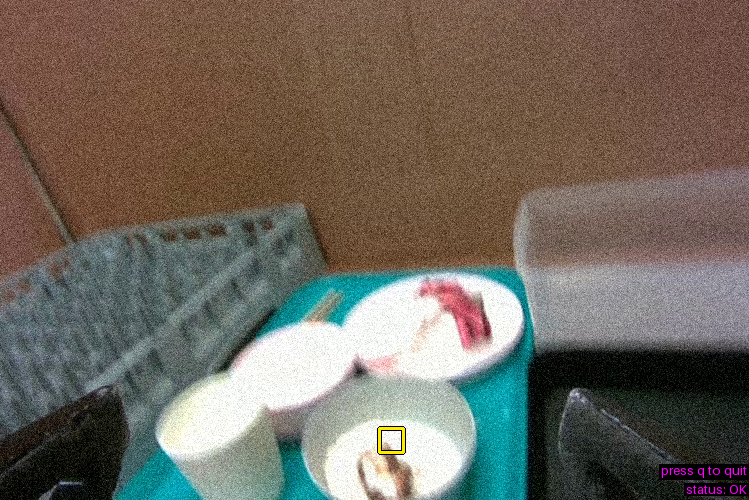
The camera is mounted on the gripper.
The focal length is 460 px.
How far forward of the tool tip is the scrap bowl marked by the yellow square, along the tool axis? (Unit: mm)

187

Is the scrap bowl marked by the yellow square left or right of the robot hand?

right

